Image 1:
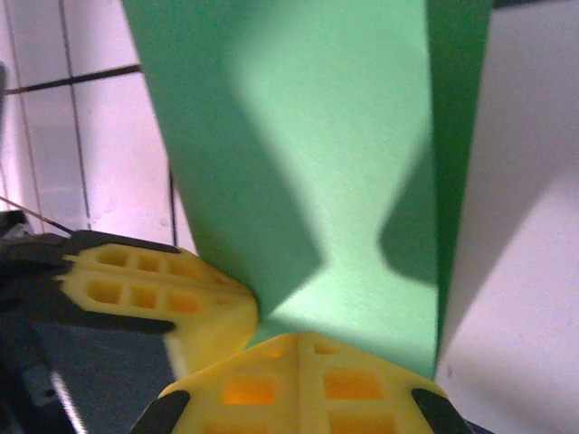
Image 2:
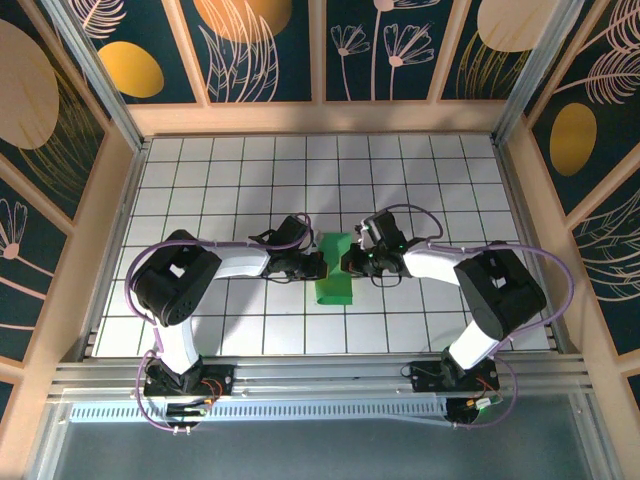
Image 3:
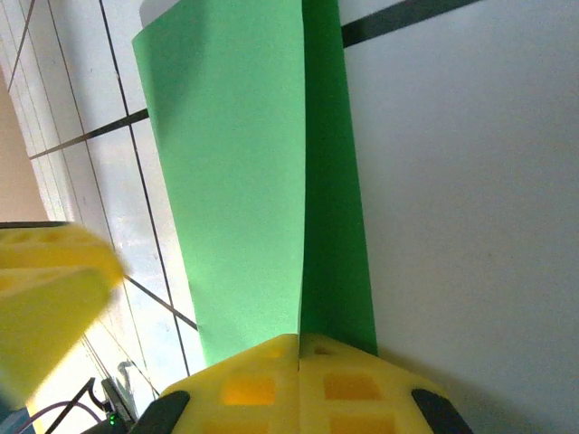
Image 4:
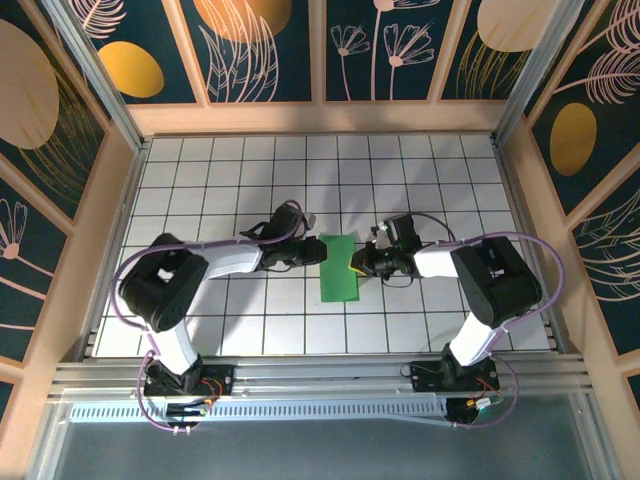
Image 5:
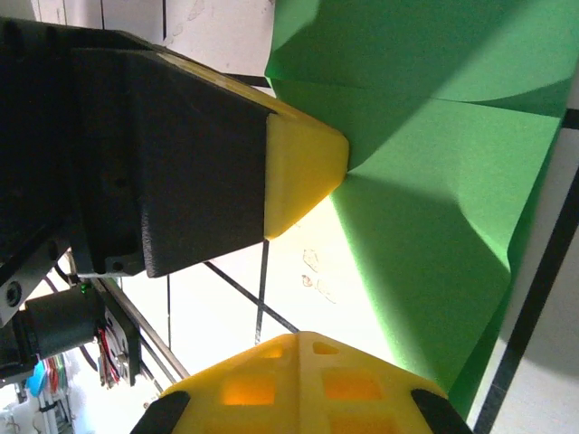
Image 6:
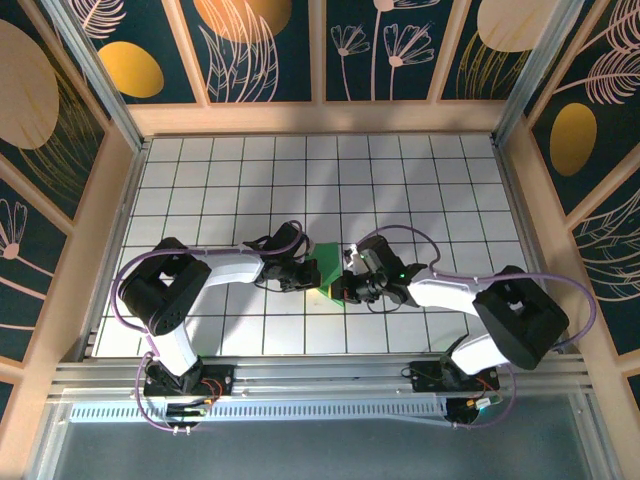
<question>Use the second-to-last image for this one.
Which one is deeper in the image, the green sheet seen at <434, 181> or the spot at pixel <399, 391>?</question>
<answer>My answer is the green sheet seen at <434, 181>.</answer>
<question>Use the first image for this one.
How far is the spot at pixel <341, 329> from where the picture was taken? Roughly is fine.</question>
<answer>Roughly 4 inches from the viewpoint.</answer>
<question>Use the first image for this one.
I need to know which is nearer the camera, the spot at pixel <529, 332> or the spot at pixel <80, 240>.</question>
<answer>The spot at pixel <529, 332> is the nearer one.</answer>
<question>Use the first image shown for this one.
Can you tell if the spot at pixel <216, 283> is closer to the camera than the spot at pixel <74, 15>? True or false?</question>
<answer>True.</answer>
